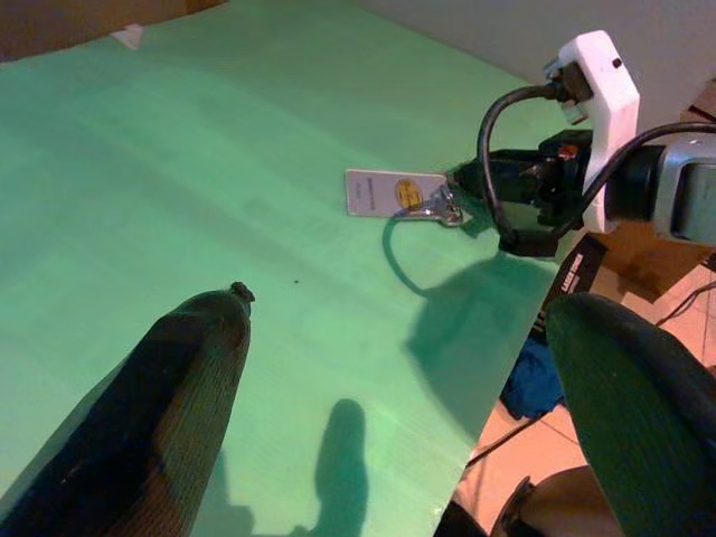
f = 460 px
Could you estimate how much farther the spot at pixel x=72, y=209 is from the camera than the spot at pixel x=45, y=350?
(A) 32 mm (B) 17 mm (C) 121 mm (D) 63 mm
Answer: (D) 63 mm
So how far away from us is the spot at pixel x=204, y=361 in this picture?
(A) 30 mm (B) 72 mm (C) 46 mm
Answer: (B) 72 mm
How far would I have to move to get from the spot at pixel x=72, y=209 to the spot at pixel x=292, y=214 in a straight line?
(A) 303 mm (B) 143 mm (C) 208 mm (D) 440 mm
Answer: (B) 143 mm
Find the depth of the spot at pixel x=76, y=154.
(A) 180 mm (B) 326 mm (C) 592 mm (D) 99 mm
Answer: (B) 326 mm
